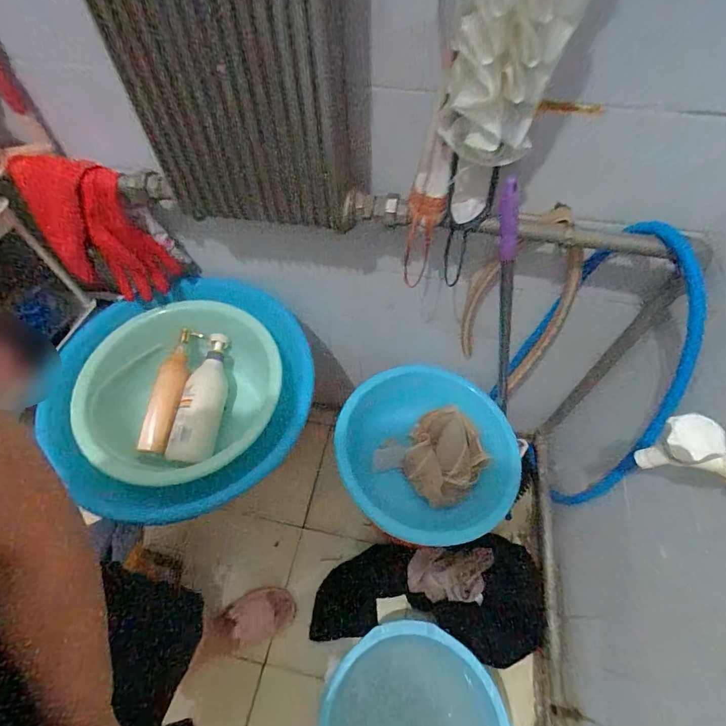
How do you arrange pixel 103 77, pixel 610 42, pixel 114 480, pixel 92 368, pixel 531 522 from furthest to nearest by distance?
pixel 531 522 > pixel 92 368 > pixel 114 480 > pixel 103 77 > pixel 610 42

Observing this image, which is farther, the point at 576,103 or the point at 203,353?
the point at 203,353

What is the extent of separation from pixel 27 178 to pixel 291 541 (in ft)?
3.025

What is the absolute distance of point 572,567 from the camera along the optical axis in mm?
805

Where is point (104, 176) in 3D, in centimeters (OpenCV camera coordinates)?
(-39.8, -28.6, 63.3)

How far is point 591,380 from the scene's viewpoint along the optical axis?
0.808m

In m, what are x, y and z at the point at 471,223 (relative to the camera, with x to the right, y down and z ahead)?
(0.149, -0.192, 0.558)

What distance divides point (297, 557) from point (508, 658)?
530mm

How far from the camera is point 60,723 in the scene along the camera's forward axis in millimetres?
328

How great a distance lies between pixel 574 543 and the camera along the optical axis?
0.810 metres

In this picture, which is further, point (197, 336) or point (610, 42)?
point (197, 336)

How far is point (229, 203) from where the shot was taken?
59.5 centimetres

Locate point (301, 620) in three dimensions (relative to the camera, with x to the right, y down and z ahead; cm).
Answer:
(-14.6, 61.2, 96.2)

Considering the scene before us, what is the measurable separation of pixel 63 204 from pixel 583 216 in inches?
32.04

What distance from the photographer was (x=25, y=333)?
76.3cm

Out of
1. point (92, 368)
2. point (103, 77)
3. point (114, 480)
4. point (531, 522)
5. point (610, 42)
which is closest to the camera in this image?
point (610, 42)

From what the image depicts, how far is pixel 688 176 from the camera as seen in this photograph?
0.516 metres

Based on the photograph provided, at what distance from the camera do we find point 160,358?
2.700ft

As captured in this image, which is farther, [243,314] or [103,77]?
[243,314]

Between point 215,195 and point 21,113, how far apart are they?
30.6cm

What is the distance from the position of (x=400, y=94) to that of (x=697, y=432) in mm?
482

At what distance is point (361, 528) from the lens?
1076 millimetres

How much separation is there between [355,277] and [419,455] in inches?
14.54
